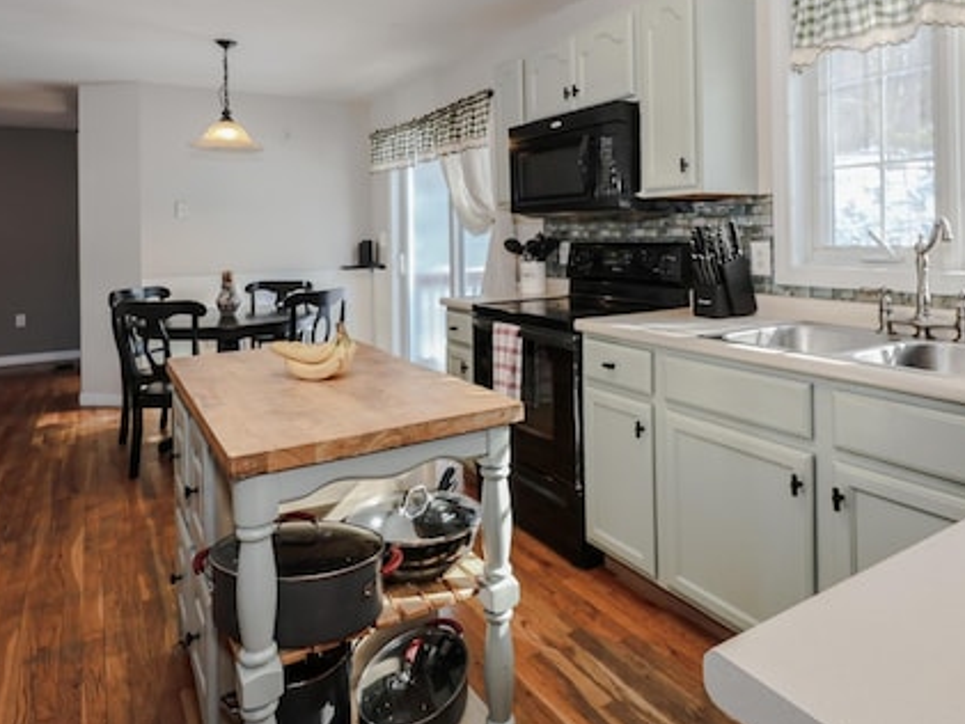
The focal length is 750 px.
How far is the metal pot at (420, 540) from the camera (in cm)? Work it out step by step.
Edges: (344, 520), (480, 509)
True size ≈ 32.0 cm
Size in the image = √((480 − 344)² + (520 − 509)²) = 136 px
Depth = focal length × true size ÷ size in the image = 750 × 32.0 ÷ 136 = 176.5 cm
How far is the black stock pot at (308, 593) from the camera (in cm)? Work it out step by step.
Edges: (195, 561), (390, 561)
True size ≈ 34.8 cm
Size in the image = 390 − 195 = 195 px
Depth = focal length × true size ÷ size in the image = 750 × 34.8 ÷ 195 = 133.8 cm
